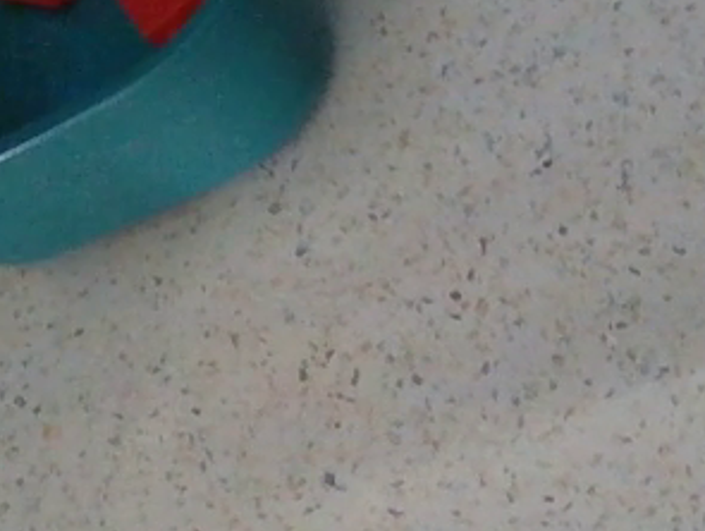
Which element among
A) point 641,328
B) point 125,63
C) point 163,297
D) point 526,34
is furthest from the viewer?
point 125,63

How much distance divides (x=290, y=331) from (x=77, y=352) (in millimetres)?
74

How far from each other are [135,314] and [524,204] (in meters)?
0.124

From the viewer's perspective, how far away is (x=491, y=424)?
23.3cm

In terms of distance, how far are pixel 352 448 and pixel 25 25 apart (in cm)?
20.1

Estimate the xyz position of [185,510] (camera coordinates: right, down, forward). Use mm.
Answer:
(-46, 68, 263)

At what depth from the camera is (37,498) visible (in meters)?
0.287

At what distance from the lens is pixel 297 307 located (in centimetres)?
27.1

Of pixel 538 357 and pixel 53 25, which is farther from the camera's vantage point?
pixel 53 25

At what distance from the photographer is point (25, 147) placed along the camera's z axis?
0.790 feet

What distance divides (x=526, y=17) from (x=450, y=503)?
139mm

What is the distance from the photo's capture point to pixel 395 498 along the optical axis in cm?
23.7

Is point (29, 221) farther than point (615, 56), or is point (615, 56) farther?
point (29, 221)

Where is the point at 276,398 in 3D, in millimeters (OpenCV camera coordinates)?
(-21, 37, 263)

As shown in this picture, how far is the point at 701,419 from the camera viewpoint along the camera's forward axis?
0.690 feet

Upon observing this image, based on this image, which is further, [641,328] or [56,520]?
[56,520]

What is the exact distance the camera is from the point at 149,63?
23.1cm

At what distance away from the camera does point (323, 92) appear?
0.962ft

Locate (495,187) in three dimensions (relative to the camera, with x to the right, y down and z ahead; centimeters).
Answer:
(3.9, -2.1, 25.6)

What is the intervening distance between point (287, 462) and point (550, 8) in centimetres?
14.7

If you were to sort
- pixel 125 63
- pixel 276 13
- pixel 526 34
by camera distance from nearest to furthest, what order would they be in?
pixel 276 13
pixel 526 34
pixel 125 63

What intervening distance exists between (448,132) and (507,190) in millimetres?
27

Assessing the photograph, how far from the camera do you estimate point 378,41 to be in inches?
11.46
